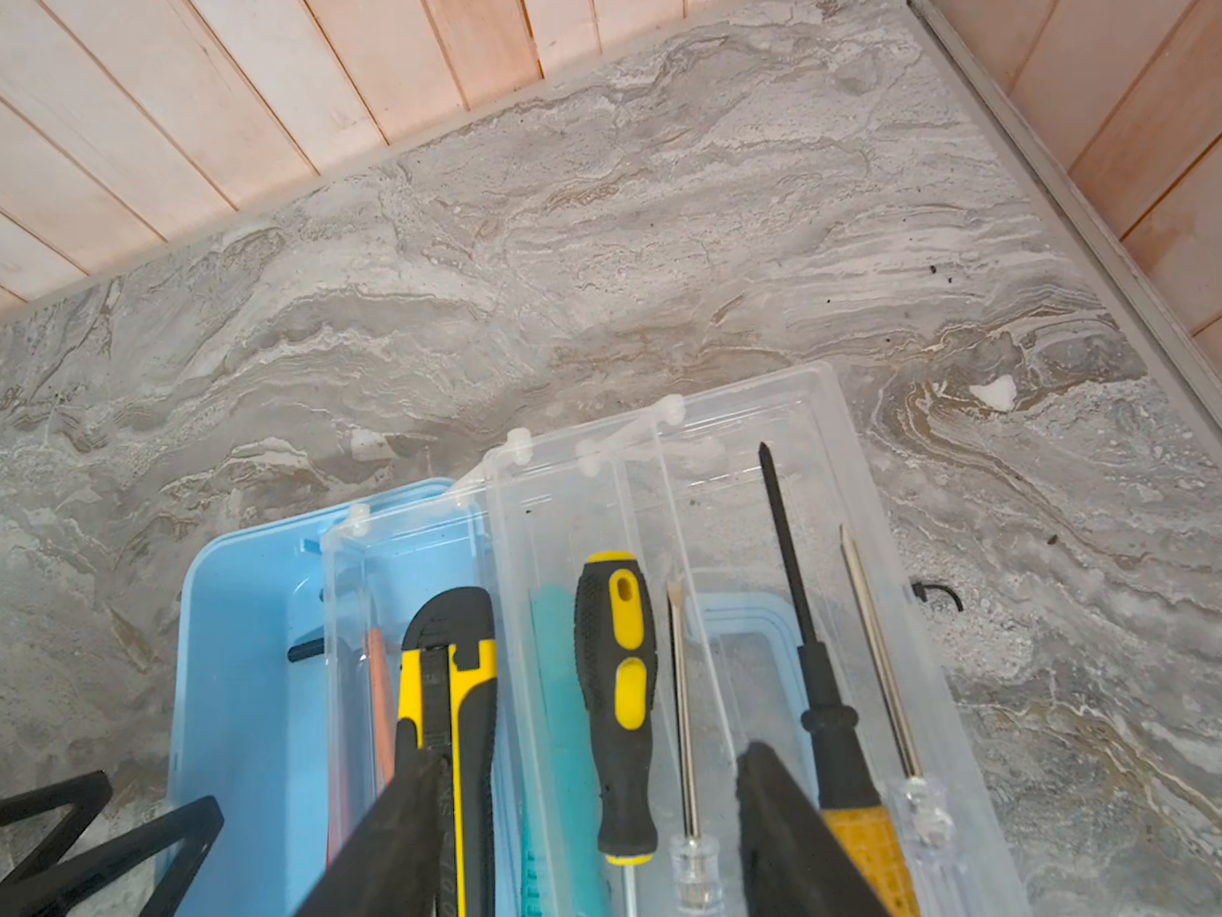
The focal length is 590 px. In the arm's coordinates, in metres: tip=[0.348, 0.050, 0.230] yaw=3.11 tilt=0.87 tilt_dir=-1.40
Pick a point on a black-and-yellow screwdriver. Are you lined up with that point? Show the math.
Black-and-yellow screwdriver: at (852, 808)
Where the gripper would land, going straight down: (644, 739)
Error right in the picture ≈ 0.057 m
Error up in the picture ≈ -0.016 m
Picture right, in the arm's axes = (cos(yaw), sin(yaw)) = (cos(3.11), sin(3.11)) = (-1.000, 0.032)
Picture up, in the arm's axes = (-sin(yaw), cos(yaw)) = (-0.032, -1.000)
Move = error right · picture right + error up · picture up = 0.057 · (-1.000, 0.032) + (-0.016) · (-0.032, -1.000) = (-0.056, 0.018) m
New position = tip + move = (0.348, 0.050) + (-0.056, 0.018) = (0.292, 0.068) m
Length of the move = √((-0.056)² + 0.018²) = 0.059 m
Lined up (within 0.02 m)? 0.059 ≥ 0.02, so no
